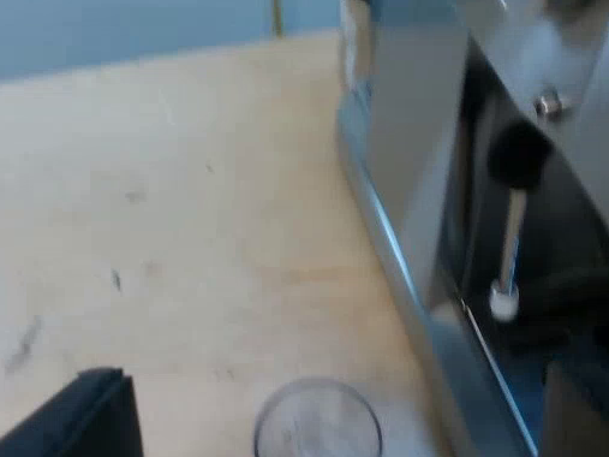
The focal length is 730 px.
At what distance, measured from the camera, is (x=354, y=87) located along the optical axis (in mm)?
494

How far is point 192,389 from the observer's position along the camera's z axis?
1.403ft

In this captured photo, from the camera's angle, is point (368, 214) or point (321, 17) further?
point (321, 17)

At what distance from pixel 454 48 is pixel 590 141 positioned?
0.315 ft

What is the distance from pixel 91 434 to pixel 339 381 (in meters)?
0.340

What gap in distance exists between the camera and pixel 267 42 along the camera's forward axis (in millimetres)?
617

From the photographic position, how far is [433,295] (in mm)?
383

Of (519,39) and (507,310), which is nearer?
(519,39)

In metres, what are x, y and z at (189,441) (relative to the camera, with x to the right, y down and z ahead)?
(-0.065, 0.120, 0.408)

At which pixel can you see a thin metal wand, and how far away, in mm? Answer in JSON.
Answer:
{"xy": [509, 238], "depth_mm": 322}

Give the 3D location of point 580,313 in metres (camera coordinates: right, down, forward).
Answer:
(0.148, 0.045, 0.386)

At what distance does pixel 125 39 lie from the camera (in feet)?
3.707

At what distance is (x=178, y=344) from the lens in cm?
44.6

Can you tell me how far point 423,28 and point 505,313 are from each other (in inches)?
5.52

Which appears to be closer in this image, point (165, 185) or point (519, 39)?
point (519, 39)

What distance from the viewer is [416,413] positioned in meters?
0.414

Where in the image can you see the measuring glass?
[318,445]

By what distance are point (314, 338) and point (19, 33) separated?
83.6 cm

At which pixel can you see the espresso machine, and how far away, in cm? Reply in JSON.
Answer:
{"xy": [409, 130], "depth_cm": 36.3}

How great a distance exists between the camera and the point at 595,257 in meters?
0.396

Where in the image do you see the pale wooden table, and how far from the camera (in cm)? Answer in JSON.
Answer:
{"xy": [108, 190], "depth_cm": 52.4}
